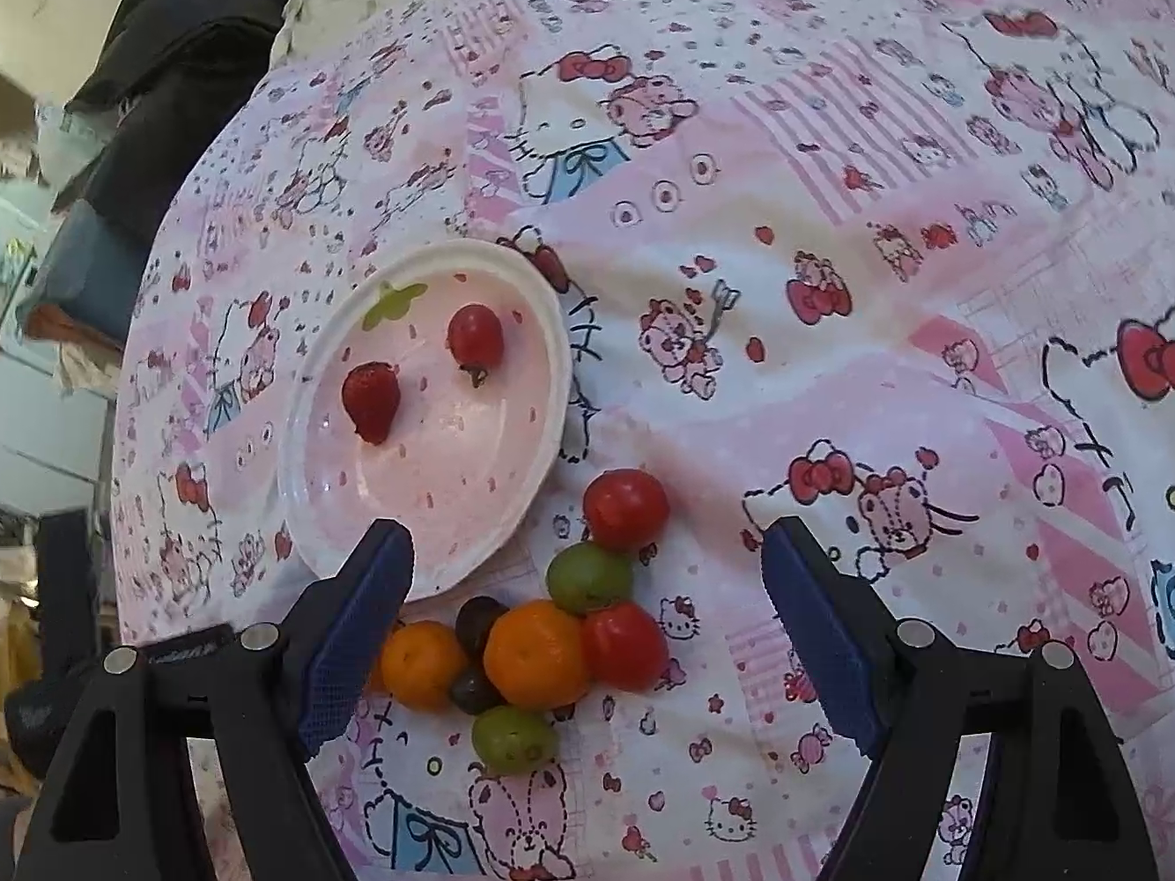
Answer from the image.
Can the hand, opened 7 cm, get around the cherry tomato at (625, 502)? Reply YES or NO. YES
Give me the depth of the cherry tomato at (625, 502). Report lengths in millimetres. 196 mm
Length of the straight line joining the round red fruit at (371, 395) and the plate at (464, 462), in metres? 0.068 m
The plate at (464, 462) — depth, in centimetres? 26.9 cm
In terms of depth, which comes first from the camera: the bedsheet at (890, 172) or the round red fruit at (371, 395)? the bedsheet
